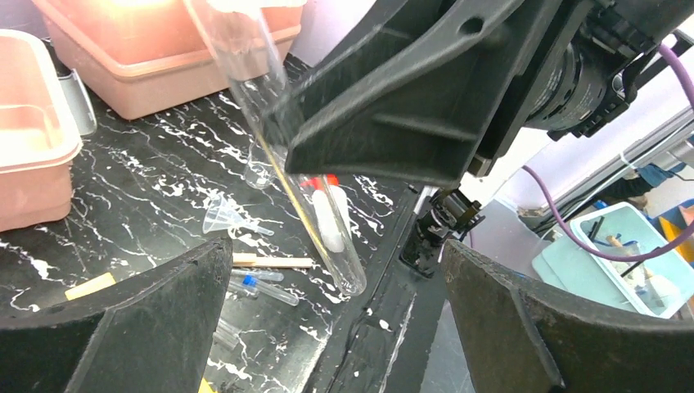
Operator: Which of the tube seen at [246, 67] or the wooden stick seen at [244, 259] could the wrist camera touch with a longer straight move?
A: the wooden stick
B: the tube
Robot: A
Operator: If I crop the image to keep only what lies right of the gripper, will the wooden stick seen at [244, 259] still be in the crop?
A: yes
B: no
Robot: B
